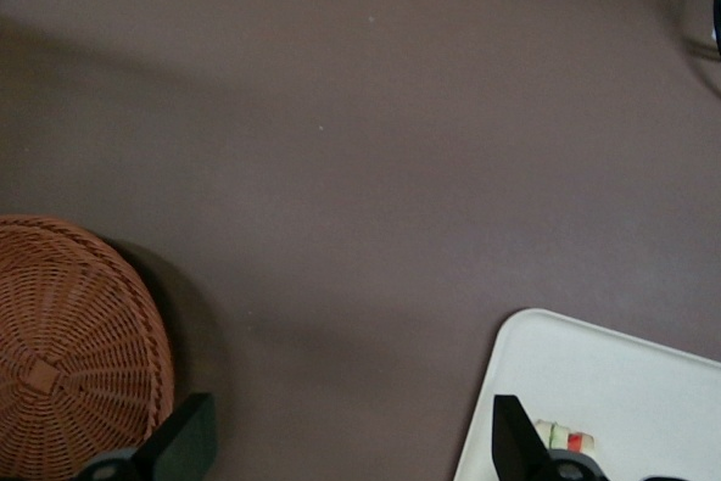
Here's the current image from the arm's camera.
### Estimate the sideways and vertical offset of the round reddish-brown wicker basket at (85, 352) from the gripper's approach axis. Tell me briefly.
Shift 10.5 in left and 3.3 in down.

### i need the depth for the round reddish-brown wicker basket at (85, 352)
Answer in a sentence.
The camera is 16.8 in from the round reddish-brown wicker basket at (85, 352).

